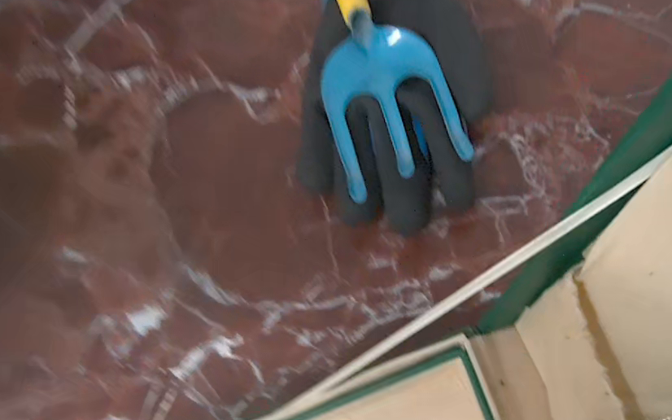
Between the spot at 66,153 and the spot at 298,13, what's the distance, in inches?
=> 6.9 in
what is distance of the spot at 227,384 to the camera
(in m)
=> 0.309 m
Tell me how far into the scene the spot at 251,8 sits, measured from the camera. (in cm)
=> 42.0 cm
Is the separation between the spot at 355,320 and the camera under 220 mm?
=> no
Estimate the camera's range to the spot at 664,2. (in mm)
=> 348 mm
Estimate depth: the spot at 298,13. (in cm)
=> 40.9 cm
